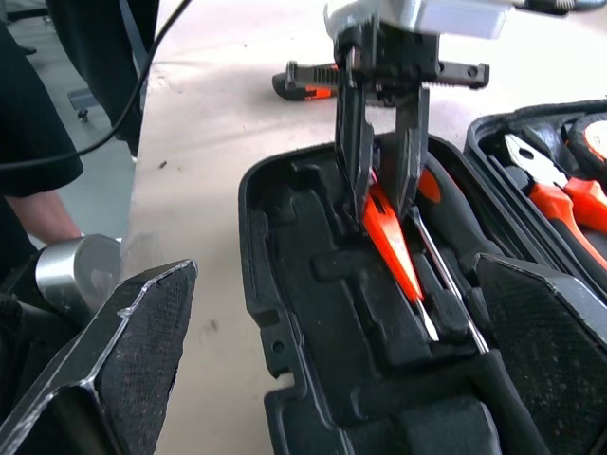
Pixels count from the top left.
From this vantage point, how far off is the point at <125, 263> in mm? 222
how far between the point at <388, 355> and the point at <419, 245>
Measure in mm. 65
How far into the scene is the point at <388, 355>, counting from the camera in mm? 164
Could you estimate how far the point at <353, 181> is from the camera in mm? 201
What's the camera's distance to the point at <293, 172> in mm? 232
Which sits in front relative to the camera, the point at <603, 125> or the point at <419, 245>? point at <419, 245>
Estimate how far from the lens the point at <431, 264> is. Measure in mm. 192
